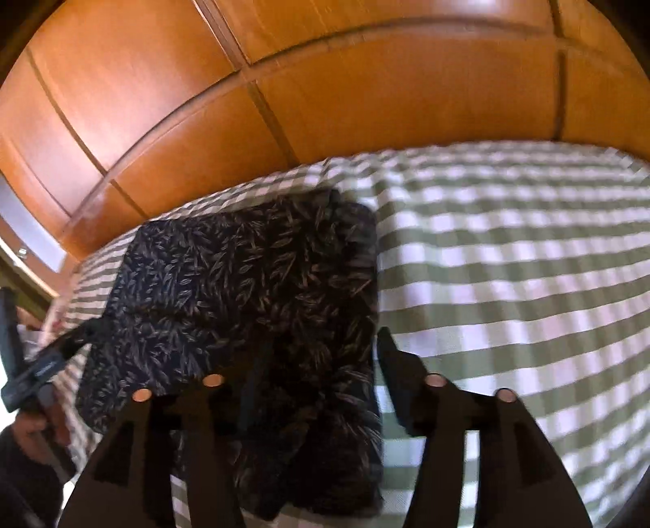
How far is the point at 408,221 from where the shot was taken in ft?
0.61

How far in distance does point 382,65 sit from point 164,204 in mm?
426

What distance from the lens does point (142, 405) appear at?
0.05 metres

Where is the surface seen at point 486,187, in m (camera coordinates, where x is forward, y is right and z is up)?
(0.182, 0.144, 0.072)

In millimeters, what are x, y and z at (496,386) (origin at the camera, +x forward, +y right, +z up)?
(102, 93, -65)

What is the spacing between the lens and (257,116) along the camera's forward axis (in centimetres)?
27.9

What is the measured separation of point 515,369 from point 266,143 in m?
0.37

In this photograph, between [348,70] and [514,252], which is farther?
[348,70]

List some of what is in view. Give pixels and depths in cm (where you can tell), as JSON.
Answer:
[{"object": "pants", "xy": [252, 292]}, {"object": "checked bedspread", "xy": [528, 284], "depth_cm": 12.9}]

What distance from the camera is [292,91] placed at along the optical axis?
0.813ft

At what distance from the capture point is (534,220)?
0.15m

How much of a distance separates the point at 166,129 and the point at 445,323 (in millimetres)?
422

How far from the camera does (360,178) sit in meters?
0.23

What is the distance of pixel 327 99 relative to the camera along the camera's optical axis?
0.26 m

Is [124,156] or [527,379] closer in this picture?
[527,379]

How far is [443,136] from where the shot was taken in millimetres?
283

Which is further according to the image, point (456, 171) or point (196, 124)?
point (196, 124)

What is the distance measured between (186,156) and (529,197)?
44.7 cm
